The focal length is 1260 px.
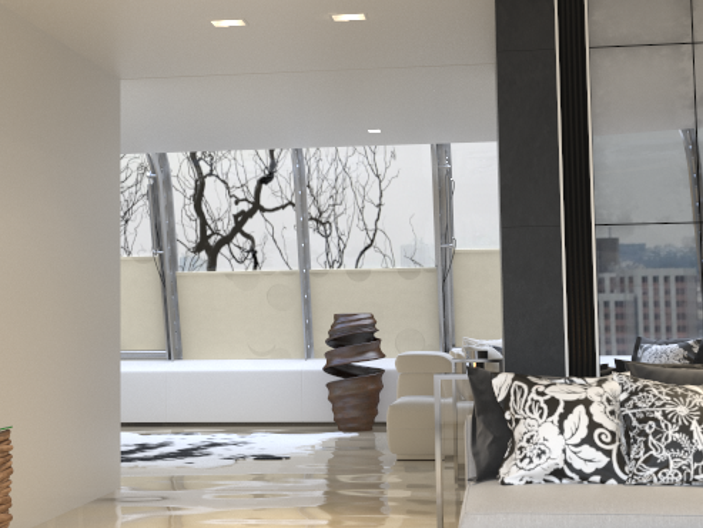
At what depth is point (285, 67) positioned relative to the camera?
8.72m

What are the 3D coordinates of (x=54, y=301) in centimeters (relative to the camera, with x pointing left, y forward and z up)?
(179, 762, -23)

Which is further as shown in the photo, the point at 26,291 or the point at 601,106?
the point at 26,291

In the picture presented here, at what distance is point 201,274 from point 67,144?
6543 millimetres

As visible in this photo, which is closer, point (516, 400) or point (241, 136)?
point (516, 400)

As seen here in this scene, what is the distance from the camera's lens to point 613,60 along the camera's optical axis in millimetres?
6220

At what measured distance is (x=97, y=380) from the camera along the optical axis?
8.42m

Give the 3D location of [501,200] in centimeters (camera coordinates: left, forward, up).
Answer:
(-74, 625, 31)

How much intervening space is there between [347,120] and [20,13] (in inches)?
174

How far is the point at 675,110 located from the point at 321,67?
10.5ft

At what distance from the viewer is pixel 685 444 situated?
524 cm

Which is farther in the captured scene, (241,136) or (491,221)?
(491,221)

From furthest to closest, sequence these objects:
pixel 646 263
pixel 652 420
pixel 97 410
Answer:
pixel 97 410
pixel 646 263
pixel 652 420

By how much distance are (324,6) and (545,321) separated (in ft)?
7.23

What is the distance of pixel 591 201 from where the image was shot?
244 inches

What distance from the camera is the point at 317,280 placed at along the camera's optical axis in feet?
46.8

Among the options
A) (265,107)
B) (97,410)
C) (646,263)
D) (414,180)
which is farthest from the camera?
(414,180)

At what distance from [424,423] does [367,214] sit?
13.6 feet

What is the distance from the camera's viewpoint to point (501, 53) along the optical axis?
6.28m

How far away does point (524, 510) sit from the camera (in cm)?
484

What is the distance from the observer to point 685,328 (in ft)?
20.1

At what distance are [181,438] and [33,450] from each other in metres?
5.35

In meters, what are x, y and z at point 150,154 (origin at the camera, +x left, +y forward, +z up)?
(2.18, 13.62, 1.18)
